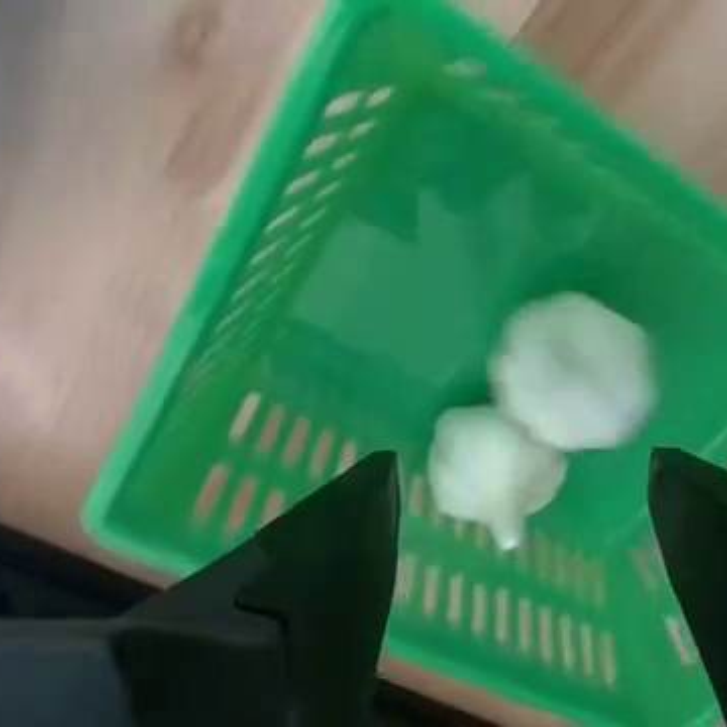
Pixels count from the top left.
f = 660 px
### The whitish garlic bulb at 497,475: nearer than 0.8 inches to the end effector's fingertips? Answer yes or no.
No

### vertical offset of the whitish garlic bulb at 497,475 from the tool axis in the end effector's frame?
Down: 0.8 inches

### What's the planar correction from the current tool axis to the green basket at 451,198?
Left: 0.5 inches, up: 1.6 inches

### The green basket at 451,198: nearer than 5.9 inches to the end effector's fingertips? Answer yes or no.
Yes

